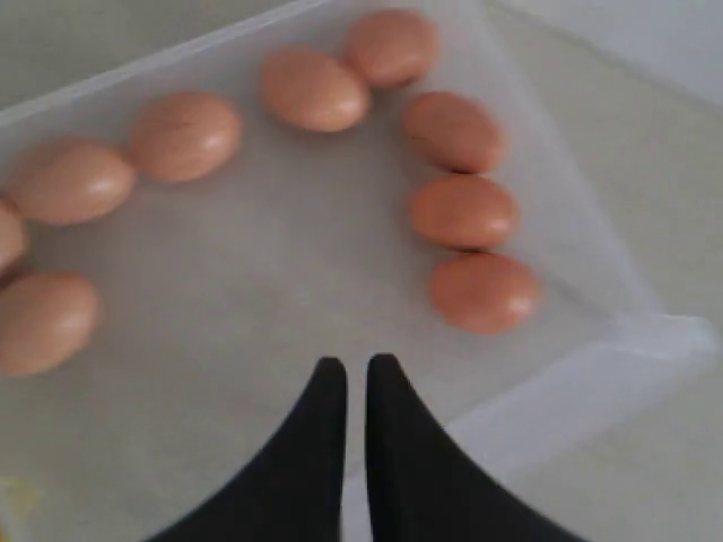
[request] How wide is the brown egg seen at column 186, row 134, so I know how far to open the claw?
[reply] Somewhere near 5.5 cm.
